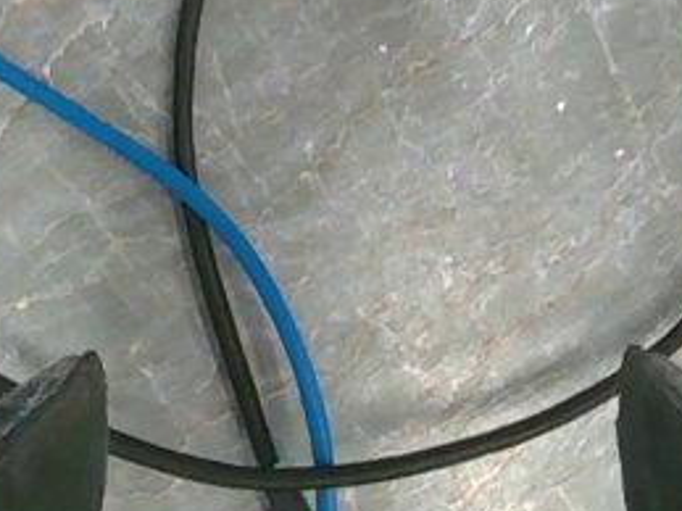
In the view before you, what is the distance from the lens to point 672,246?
1.265ft

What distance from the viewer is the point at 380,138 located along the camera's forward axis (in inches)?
14.33

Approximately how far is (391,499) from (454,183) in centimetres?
10.3

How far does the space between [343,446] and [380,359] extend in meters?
0.030

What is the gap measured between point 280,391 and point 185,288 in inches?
1.71

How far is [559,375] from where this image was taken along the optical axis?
0.377 metres

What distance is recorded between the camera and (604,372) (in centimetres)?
38.1

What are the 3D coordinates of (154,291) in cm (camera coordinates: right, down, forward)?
(-5.6, 1.1, 34.9)

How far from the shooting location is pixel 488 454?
0.372m

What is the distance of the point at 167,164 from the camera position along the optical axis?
337mm

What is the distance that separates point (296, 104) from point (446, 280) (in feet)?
0.243

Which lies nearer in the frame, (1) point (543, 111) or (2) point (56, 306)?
(2) point (56, 306)

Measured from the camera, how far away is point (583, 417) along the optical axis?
0.379m

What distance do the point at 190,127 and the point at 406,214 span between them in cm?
7.4

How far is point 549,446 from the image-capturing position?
0.377m

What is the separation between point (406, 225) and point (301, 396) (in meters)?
0.067

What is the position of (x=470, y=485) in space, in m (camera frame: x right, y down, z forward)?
(0.042, 0.075, 0.371)

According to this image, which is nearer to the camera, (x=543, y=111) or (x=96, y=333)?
(x=96, y=333)

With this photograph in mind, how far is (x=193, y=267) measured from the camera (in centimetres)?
35.2

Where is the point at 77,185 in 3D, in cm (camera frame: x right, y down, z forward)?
(-7.9, -2.1, 34.4)
